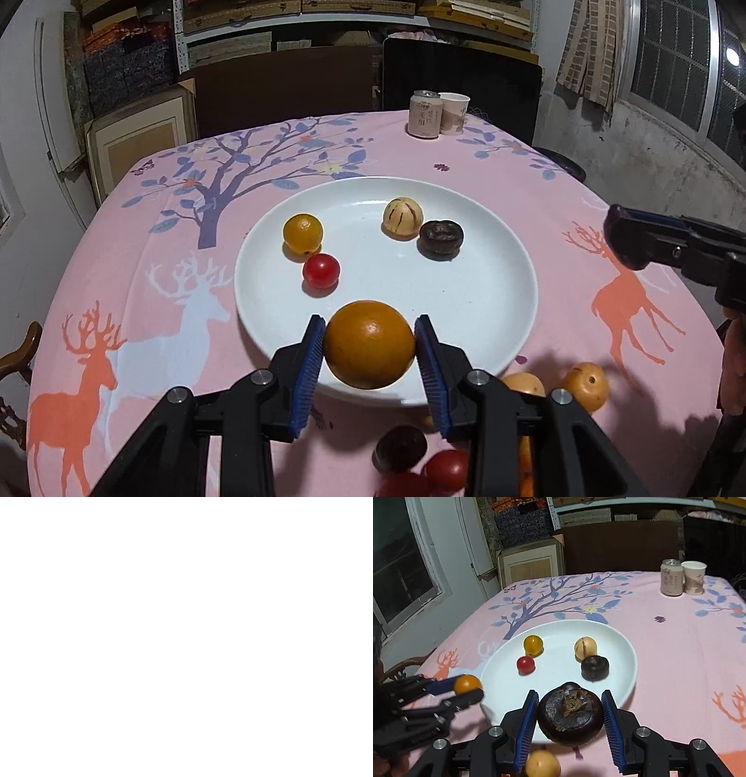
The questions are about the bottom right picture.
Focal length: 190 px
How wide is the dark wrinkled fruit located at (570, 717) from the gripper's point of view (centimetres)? approx. 3.9 centimetres
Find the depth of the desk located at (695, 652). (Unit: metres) approx. 0.296 metres
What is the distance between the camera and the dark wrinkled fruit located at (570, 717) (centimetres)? approx. 10.1 centimetres
